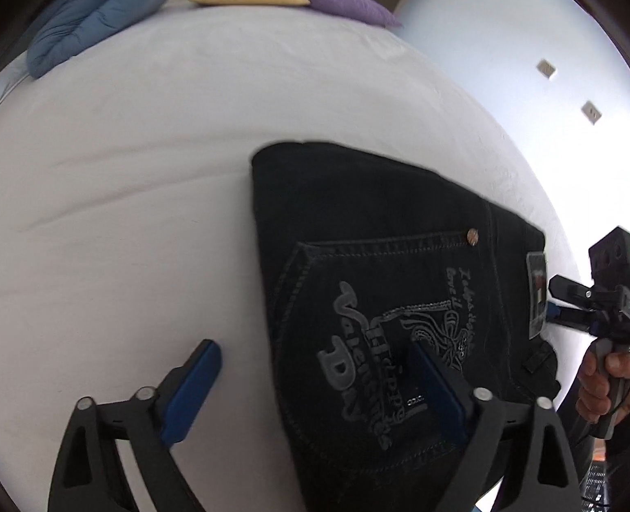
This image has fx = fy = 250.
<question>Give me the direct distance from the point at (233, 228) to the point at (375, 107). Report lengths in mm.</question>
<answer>230 mm.</answer>
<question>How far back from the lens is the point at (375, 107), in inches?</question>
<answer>10.0 in.</answer>
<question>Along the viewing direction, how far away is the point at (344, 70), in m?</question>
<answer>0.292 m.</answer>
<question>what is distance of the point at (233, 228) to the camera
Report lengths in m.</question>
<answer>0.138 m.</answer>
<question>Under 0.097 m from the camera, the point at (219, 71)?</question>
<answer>No.</answer>
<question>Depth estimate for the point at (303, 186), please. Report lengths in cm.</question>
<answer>14.8 cm.</answer>
